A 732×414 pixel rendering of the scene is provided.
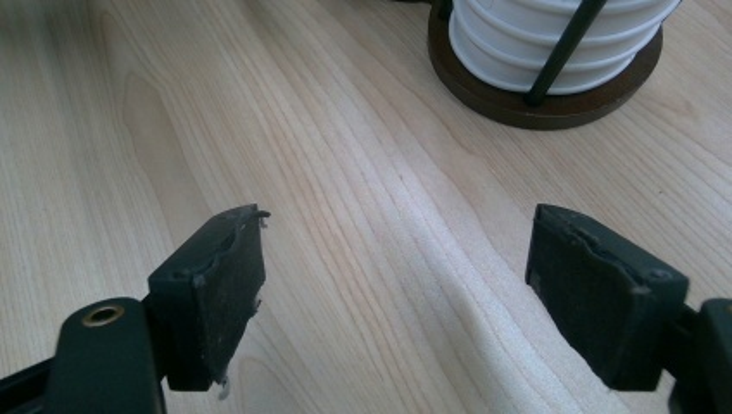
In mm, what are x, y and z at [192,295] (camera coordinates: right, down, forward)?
(-29, 15, 62)

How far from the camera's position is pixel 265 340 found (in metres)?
0.152

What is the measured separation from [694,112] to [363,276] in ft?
0.551

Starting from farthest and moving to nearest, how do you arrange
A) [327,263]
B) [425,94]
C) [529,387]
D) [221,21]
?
1. [221,21]
2. [425,94]
3. [327,263]
4. [529,387]

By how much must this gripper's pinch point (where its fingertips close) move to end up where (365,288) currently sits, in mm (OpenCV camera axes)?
(-9, 28, 43)

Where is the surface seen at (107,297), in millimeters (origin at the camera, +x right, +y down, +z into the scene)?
(-114, 40, 165)

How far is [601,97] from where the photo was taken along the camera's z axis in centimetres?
16.4

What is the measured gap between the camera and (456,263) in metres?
0.156

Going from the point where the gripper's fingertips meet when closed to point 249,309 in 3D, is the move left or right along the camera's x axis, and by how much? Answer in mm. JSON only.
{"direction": "left", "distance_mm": 35}

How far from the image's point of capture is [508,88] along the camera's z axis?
0.547 feet

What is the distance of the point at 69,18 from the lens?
0.234m

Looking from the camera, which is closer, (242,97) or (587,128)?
(587,128)

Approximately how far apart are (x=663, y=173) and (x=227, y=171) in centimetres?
19.8

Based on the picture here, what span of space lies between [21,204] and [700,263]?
12.12 inches

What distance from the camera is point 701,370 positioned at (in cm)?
5.7

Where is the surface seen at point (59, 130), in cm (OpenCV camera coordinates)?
(-16.6, -4.2, 20.2)

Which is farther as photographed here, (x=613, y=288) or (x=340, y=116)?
(x=340, y=116)

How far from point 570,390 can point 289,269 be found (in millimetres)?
117

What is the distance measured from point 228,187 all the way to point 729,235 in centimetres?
21.4

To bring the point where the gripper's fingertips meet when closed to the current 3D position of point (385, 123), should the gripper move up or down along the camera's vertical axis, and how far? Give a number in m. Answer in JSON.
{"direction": "up", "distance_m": 0.047}

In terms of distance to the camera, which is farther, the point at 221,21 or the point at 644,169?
the point at 221,21

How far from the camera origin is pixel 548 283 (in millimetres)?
89

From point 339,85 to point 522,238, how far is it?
0.117m

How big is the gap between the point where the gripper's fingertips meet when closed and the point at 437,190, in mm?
62

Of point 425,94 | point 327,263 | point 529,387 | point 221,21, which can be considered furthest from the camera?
point 221,21

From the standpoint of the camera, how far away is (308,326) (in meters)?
0.152

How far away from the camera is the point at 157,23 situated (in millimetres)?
225
